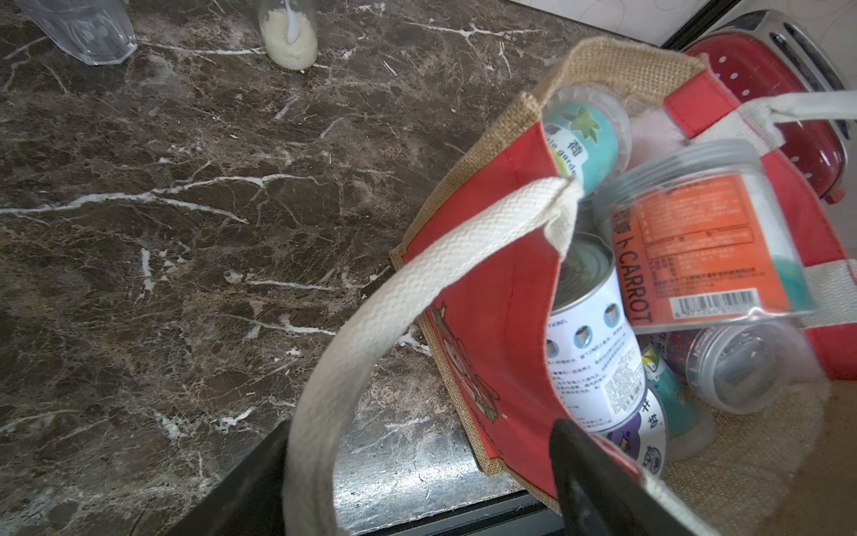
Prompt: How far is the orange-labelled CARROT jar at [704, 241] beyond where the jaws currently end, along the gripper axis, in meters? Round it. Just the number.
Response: 0.08

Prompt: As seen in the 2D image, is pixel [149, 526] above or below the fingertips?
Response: below

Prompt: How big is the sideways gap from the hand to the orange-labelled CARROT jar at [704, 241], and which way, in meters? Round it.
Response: right 0.14

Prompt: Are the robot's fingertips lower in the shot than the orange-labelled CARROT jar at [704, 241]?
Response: yes

